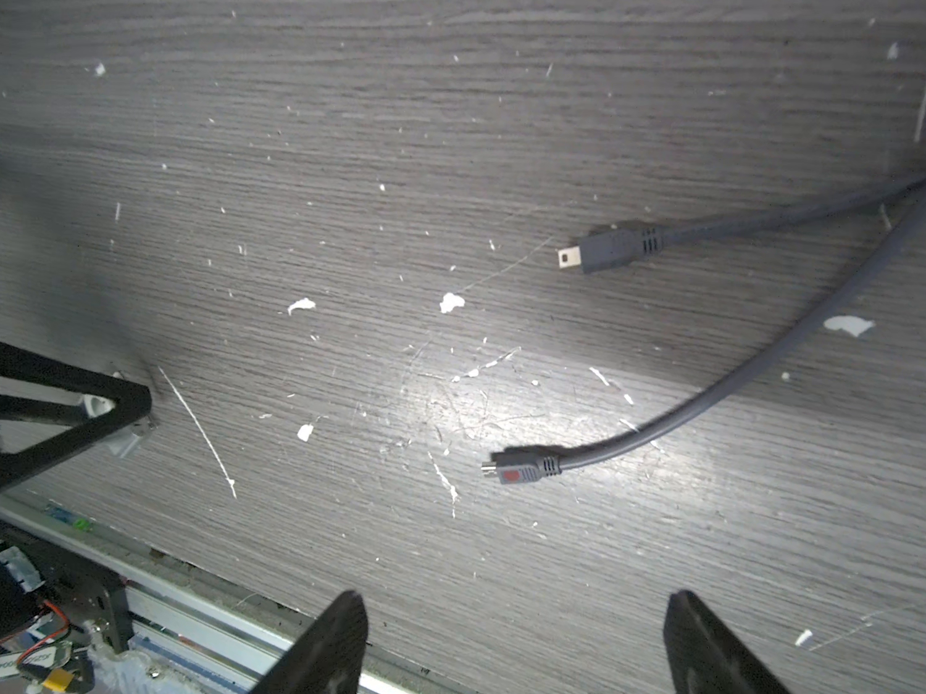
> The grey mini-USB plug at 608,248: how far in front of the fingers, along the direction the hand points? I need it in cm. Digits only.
8
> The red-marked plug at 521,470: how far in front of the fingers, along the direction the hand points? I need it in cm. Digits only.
7
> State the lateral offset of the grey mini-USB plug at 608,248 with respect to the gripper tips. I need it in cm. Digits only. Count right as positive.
+3
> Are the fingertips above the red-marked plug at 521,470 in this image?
no
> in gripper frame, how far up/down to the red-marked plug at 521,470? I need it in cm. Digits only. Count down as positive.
+2
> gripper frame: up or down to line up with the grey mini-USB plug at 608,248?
up
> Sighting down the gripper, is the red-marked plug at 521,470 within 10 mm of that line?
no
